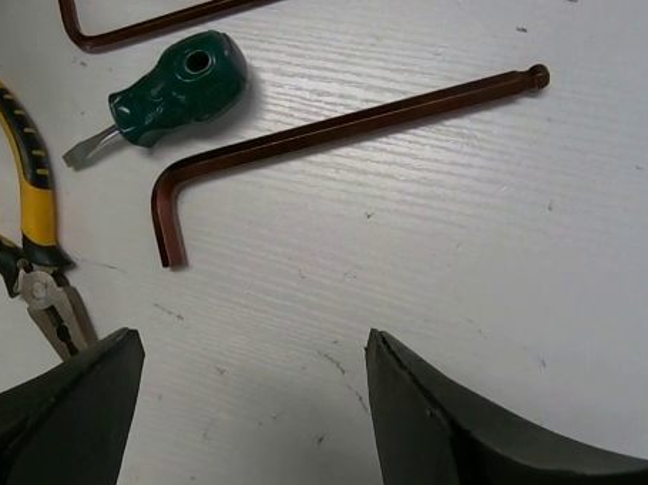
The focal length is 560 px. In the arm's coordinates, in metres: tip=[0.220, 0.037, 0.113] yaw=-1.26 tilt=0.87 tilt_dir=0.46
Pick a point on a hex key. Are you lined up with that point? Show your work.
Hex key: at (462, 97)
Spot straight below the gripper: (304, 309)
Offset right in the picture ~ 0.067 m
Offset up in the picture ~ 0.090 m
Picture right, in the arm's axes = (cos(yaw), sin(yaw)) = (cos(-1.26), sin(-1.26)) = (0.306, -0.952)
Picture up, in the arm's axes = (-sin(yaw), cos(yaw)) = (0.952, 0.306)
Move = offset right * picture right + offset up * picture up = 0.067 * (0.306, -0.952) + 0.090 * (0.952, 0.306) = (0.106, -0.036) m
New position = tip + move = (0.220, 0.037) + (0.106, -0.036) = (0.326, 0.001) m
Length of the move = sqrt(0.106**2 + (-0.036)**2) = 0.112 m
Lined up (within 0.02 m)? 0.112 >= 0.02, so no
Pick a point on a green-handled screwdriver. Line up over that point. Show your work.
Green-handled screwdriver: at (198, 78)
Spot straight below the gripper: (304, 309)
Offset right in the picture ~ -0.040 m
Offset up in the picture ~ 0.096 m
Picture right, in the arm's axes = (cos(yaw), sin(yaw)) = (cos(-1.26), sin(-1.26)) = (0.306, -0.952)
Picture up, in the arm's axes = (-sin(yaw), cos(yaw)) = (0.952, 0.306)
Move = offset right * picture right + offset up * picture up = -0.040 * (0.306, -0.952) + 0.096 * (0.952, 0.306) = (0.079, 0.067) m
New position = tip + move = (0.220, 0.037) + (0.079, 0.067) = (0.299, 0.104) m
Length of the move = sqrt(0.079**2 + 0.067**2) = 0.104 m
Lined up before moving (within 0.02 m)? 0.104 >= 0.02, so no
